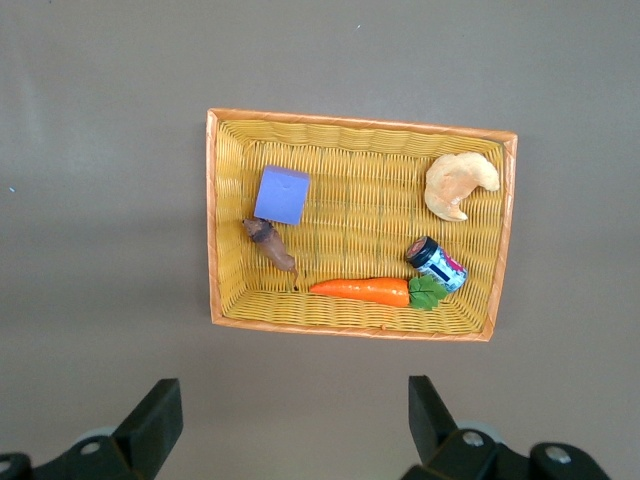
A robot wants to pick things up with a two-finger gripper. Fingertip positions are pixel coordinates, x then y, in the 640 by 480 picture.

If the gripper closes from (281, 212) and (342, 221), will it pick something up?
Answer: No

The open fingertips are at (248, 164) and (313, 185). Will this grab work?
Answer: No

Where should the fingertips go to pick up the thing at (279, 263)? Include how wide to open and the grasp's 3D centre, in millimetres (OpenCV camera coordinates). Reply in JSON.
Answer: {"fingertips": [[240, 213], [306, 225]], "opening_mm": 90, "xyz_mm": [-66, -30, 520]}

